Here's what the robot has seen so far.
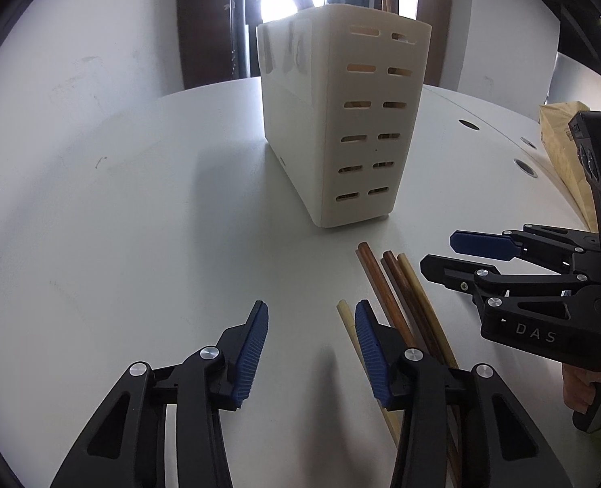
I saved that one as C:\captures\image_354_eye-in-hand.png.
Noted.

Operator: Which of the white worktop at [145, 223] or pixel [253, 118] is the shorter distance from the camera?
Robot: white worktop at [145, 223]
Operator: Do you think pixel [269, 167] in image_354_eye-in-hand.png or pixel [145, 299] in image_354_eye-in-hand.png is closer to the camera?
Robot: pixel [145, 299] in image_354_eye-in-hand.png
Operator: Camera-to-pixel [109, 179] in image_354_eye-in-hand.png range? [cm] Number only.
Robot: 27.5
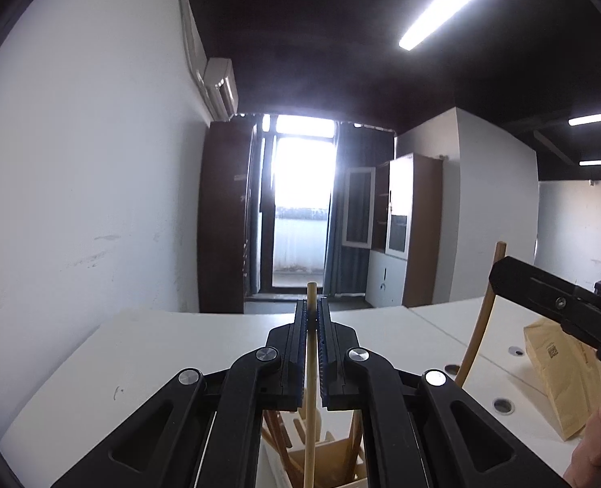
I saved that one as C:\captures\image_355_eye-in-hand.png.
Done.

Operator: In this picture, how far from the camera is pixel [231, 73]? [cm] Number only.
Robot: 172.7
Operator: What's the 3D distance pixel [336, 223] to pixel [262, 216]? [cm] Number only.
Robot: 94.6
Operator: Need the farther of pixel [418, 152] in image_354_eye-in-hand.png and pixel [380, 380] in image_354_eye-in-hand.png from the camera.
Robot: pixel [418, 152] in image_354_eye-in-hand.png
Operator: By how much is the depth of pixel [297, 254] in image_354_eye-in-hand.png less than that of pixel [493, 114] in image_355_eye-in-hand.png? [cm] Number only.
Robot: 181.1
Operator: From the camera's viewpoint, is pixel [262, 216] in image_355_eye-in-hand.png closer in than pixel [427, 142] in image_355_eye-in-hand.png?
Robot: No.
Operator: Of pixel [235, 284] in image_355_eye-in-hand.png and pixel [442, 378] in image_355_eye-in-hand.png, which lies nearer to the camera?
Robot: pixel [442, 378] in image_355_eye-in-hand.png
